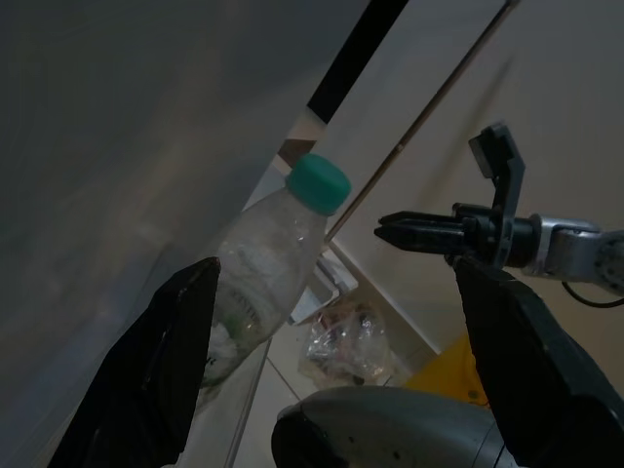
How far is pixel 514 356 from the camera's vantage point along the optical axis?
0.076 m

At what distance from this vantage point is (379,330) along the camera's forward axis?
0.945 metres

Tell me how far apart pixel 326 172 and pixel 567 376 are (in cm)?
13.7

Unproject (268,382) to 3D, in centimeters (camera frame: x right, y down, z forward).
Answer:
(-8.6, 28.2, 73.5)

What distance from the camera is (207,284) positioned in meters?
0.098

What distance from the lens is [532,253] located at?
34.9 centimetres

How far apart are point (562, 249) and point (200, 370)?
35.7 cm

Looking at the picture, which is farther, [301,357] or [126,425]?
[301,357]

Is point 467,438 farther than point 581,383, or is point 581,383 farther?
point 467,438

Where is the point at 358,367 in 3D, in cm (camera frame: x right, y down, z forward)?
(10.0, 29.4, 86.0)

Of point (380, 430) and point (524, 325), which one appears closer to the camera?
point (524, 325)

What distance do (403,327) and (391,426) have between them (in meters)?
0.628

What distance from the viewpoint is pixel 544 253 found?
1.139ft

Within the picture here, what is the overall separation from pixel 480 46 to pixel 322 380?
71.3 centimetres

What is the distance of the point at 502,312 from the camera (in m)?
0.081

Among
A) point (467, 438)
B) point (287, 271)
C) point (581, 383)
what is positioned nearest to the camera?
point (581, 383)

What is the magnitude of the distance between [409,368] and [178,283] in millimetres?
959

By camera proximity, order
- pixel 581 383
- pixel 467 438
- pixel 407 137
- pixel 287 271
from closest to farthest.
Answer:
pixel 581 383
pixel 287 271
pixel 467 438
pixel 407 137

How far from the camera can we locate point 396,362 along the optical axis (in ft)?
3.088

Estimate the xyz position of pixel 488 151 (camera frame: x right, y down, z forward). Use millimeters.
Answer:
(157, -75, 343)

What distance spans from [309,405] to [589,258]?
30.4 cm

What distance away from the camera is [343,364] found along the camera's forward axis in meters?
0.842

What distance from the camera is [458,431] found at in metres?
0.320
